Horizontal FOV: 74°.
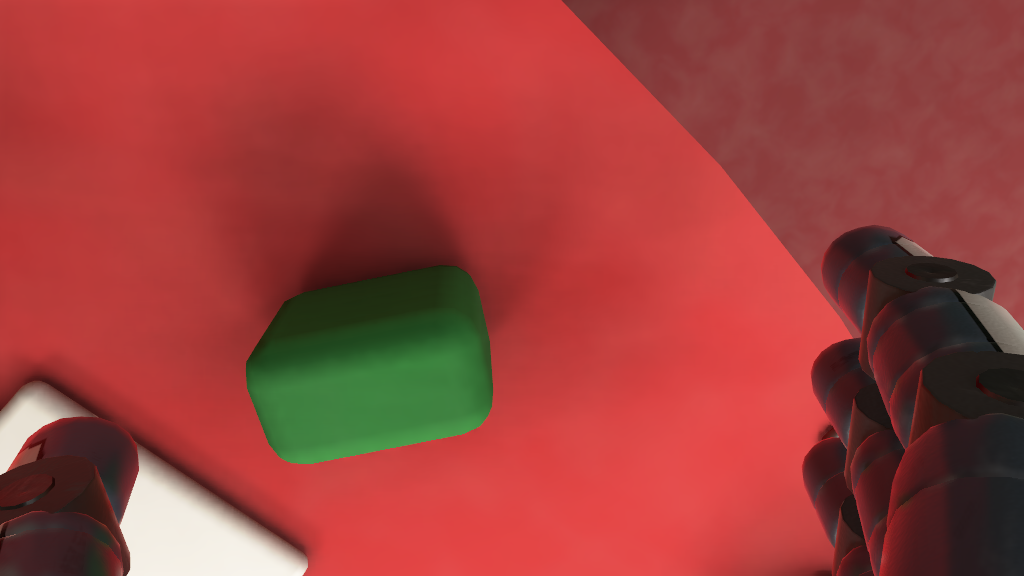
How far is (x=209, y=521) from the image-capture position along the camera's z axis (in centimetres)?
18.5

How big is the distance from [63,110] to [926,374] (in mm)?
171

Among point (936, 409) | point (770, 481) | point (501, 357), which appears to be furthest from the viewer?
point (770, 481)

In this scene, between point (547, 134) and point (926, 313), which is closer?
point (926, 313)

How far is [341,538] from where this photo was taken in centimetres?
20.0

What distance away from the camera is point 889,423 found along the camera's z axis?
106 mm

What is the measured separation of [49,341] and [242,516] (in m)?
0.07

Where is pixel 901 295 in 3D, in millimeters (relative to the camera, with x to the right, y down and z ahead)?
(56, 1, 97)

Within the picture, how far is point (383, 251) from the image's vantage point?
16.8 centimetres

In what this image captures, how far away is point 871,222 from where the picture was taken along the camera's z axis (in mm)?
985

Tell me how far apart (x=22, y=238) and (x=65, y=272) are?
1.2 cm

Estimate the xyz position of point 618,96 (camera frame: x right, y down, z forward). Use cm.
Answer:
(2.5, -4.4, 15.7)

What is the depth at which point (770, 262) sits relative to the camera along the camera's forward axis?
0.17 m

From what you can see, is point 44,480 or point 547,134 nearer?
point 44,480

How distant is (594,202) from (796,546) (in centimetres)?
13.1

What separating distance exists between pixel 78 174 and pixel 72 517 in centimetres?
8.9

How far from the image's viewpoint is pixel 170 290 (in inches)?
6.62

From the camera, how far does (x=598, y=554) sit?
0.21 meters

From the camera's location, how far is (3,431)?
0.560ft

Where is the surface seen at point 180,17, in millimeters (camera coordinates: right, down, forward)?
(-71, -58, 145)

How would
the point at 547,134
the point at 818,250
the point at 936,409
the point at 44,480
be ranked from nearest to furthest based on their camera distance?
the point at 936,409, the point at 44,480, the point at 547,134, the point at 818,250

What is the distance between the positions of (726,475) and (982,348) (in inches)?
5.15
